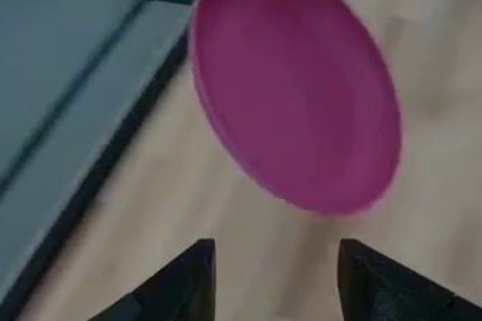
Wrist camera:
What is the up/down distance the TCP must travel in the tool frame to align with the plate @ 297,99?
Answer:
Up: 0.1 inches
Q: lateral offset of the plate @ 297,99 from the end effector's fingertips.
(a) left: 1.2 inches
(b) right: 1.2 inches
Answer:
(b)
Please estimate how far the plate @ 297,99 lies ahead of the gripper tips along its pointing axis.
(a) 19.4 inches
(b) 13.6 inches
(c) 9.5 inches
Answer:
(c)
